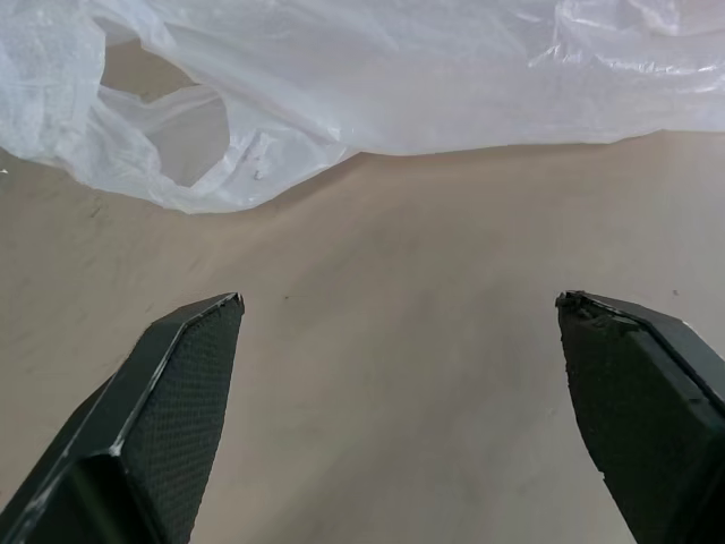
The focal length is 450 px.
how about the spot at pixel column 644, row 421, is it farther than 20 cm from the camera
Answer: No
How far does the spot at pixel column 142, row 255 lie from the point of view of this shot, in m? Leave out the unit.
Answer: 0.169
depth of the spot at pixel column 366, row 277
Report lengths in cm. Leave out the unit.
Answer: 16.0
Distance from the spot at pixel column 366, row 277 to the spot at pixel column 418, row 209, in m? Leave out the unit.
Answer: 0.034
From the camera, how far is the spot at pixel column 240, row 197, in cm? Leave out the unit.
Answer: 16.1
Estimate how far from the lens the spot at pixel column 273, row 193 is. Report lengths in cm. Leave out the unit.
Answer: 16.4
